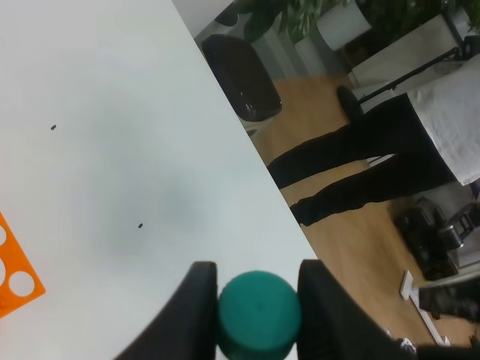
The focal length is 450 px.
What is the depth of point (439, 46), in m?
2.951
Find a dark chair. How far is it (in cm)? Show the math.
Location: (240, 76)
Endpoints: (218, 34), (266, 119)
Span in the image = sqrt((266 - 218)^2 + (119 - 34)^2) = 98 px
True span: about 25.6 cm
Distance from the camera = focal length * true span / span in the image = 450 * 25.6 / 98 = 117.6 cm
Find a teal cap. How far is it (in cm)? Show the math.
Location: (259, 314)
Endpoints: (218, 315), (301, 315)
Span in the image = 301 - 218 = 83 px
True span: about 1.9 cm
Distance from the camera = focal length * true span / span in the image = 450 * 1.9 / 83 = 10.3 cm
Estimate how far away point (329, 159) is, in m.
1.471
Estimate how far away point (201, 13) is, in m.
0.942
